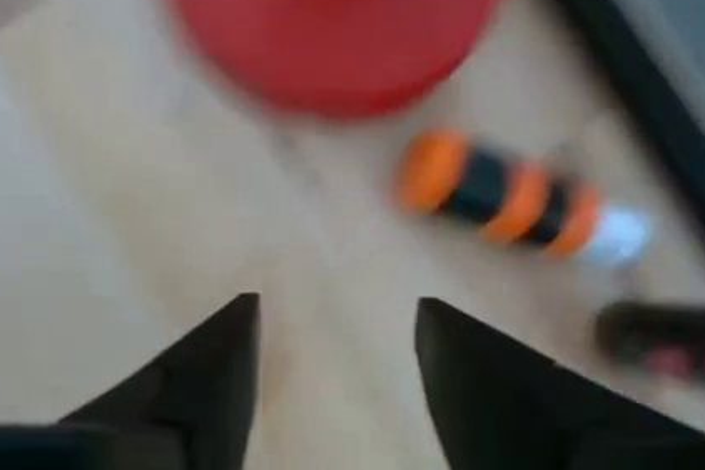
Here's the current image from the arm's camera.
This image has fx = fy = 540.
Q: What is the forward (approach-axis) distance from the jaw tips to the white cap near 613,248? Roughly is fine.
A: about 0.12 metres
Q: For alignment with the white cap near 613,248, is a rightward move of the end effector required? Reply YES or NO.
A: YES
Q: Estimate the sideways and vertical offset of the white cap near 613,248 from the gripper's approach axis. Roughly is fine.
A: right 0.13 metres, down 0.04 metres
